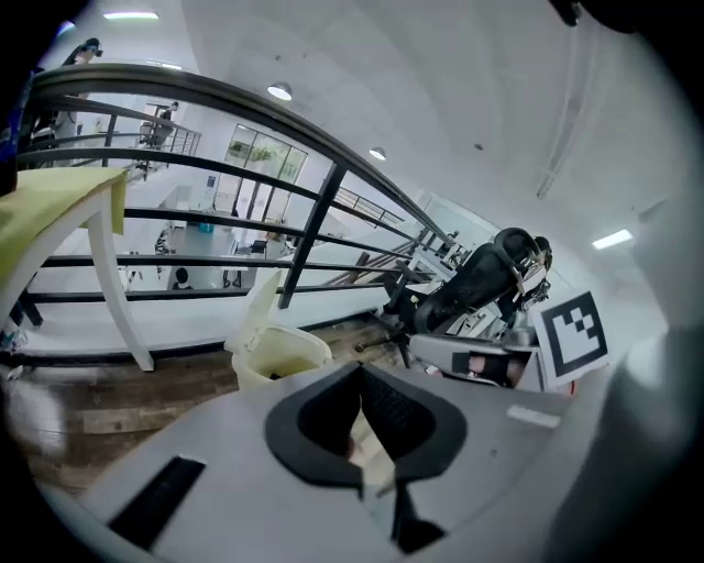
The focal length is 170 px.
Operator: Quick check: how far is the point at (342, 311) from the point at (473, 272)? I need it in meters. A rough figure will do. Format: JSON
Robot: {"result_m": 0.9}
Operator: Locate the bin and estimate the distance from the camera (meters). Format: JSON
Robot: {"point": [281, 353], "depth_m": 0.6}
Operator: What distance separates the point at (388, 343) from the point at (319, 305)? I need it in meters. A rough figure will do. Format: JSON
Robot: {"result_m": 0.7}
